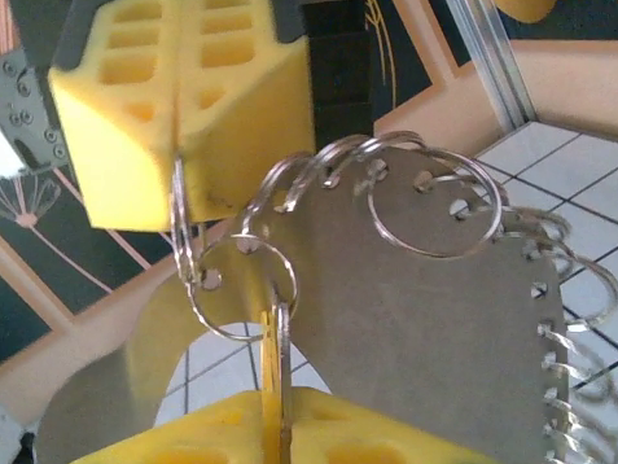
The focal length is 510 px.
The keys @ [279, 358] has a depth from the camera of 7.9 cm.
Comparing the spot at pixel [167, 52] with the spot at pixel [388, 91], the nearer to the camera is the spot at pixel [167, 52].
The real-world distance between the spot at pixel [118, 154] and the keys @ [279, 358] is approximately 4.5 cm.
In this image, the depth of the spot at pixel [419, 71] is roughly 76.5 cm.
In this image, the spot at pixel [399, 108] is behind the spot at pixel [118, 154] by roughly 69.1 cm.
